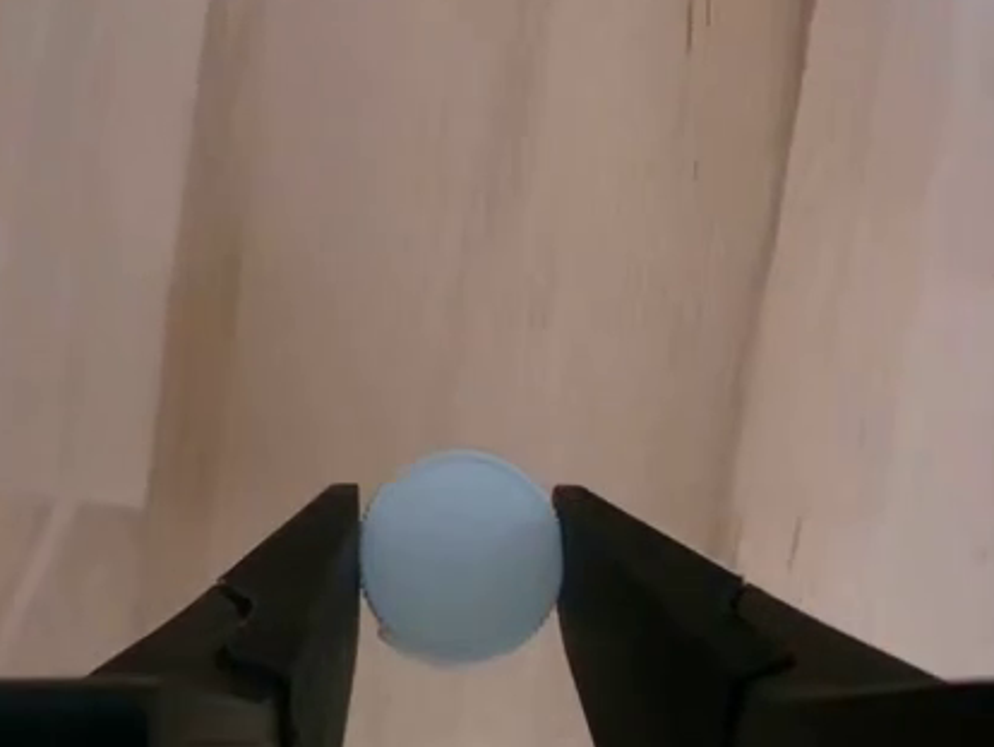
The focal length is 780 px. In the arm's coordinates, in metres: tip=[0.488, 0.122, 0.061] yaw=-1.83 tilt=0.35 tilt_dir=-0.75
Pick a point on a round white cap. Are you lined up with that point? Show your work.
Round white cap: pixel (459, 556)
Going straight down, the gripper lands at: (472, 513)
Offset right in the image ≈ -0.006 m
Offset up in the image ≈ -0.001 m
Image right, in the arm's axes = (cos(yaw), sin(yaw)) = (cos(-1.83), sin(-1.83)) = (-0.256, -0.967)
Image up, in the arm's axes = (-sin(yaw), cos(yaw)) = (0.967, -0.256)
Move = offset right × image right + offset up × image up = -0.006 × (-0.256, -0.967) + (-0.001) × (0.967, -0.256) = (0.001, 0.006) m
Target = tip + move = (0.488, 0.122) + (0.001, 0.006) = (0.489, 0.128) m
Length of the move = √(0.001² + 0.006²) = 0.006 m
Lined up (within 0.02 m)? 0.006 < 0.02, so yes
